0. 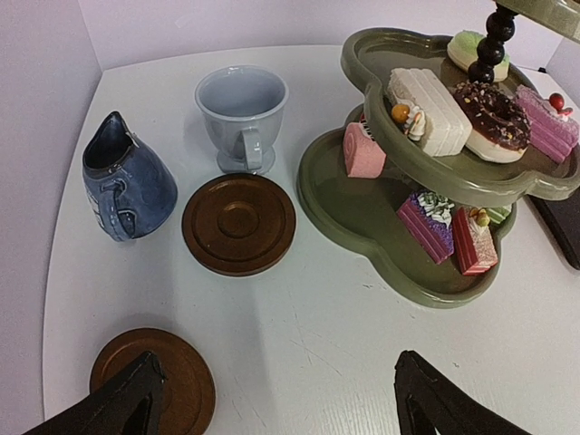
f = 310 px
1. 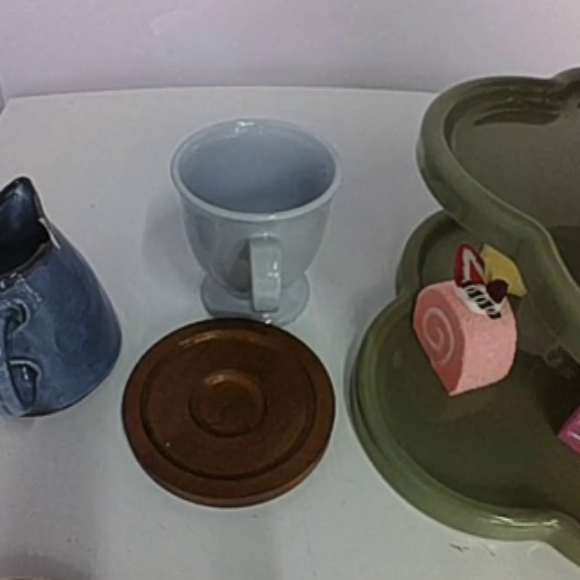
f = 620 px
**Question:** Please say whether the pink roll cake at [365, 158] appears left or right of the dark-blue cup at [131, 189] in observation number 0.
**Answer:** Right.

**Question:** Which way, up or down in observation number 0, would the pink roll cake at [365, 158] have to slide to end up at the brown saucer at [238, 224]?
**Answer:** Down.

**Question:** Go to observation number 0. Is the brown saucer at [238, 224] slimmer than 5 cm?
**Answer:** No.

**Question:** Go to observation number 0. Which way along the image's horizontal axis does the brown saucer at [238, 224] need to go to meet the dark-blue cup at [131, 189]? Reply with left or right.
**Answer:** Left.

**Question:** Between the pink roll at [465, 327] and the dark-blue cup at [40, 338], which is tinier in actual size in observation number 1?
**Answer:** The pink roll.

